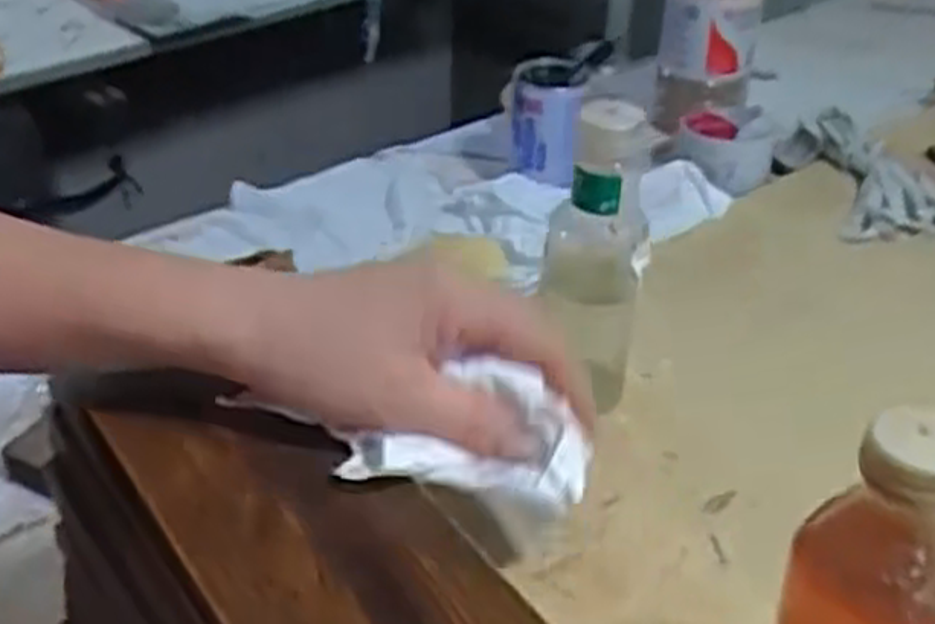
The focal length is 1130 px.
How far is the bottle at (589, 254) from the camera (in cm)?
71.0
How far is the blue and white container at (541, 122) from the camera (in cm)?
98.6
